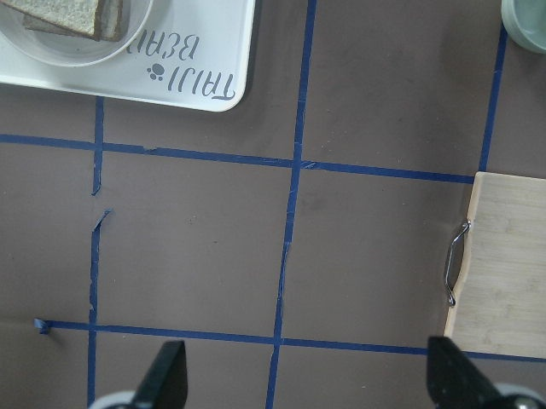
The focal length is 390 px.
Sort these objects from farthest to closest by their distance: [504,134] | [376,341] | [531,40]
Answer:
[376,341] > [504,134] > [531,40]

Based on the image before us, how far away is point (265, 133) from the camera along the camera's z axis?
1.601 feet

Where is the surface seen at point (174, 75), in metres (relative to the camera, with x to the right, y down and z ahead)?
(-0.124, -0.152, 0.473)

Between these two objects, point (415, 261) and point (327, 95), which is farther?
point (415, 261)

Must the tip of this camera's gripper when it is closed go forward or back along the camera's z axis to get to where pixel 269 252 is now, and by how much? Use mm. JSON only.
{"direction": "forward", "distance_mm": 352}

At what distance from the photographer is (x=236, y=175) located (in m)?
0.495

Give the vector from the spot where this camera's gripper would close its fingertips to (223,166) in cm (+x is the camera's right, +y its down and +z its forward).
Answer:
(-7.9, -10.4, 33.3)

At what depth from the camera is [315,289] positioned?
1.711 feet

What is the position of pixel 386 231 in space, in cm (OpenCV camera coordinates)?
(14.0, 3.8, 51.2)

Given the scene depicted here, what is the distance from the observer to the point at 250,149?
1.608 ft

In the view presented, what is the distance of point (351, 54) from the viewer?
476mm

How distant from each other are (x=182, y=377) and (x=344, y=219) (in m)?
0.390

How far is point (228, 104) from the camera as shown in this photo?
0.474 metres

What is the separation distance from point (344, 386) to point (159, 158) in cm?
39.5

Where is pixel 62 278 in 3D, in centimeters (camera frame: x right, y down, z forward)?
(-27.7, 9.8, 50.7)

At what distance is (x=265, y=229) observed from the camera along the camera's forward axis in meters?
0.507

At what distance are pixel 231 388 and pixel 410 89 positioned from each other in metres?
0.458

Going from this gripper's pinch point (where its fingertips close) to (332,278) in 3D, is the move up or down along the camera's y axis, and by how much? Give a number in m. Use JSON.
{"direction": "down", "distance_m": 0.041}

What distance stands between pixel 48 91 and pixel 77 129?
0.055 m

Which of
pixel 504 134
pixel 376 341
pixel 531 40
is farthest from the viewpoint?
pixel 376 341

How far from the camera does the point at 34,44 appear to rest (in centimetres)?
46.3

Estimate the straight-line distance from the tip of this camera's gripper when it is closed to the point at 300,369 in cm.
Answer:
41.6

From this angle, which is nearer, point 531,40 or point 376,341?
point 531,40

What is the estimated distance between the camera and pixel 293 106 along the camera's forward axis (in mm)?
484

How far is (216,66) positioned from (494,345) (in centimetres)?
51.3

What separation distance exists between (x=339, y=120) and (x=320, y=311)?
0.251m

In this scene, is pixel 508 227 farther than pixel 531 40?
Yes
